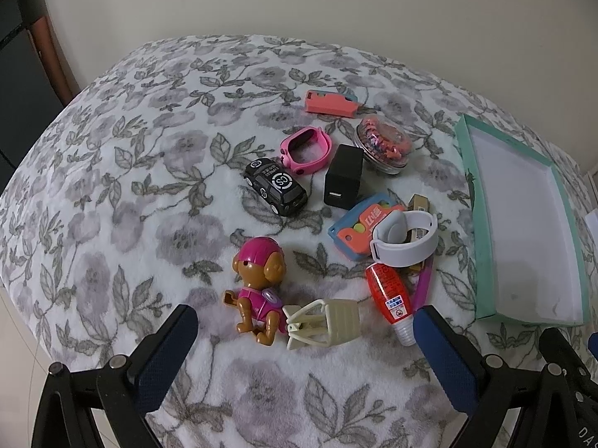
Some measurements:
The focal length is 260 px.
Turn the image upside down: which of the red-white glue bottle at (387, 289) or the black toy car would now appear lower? The black toy car.
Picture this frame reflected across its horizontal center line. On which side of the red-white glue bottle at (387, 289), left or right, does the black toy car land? Left.
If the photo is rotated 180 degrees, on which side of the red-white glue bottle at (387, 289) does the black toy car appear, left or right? Right.
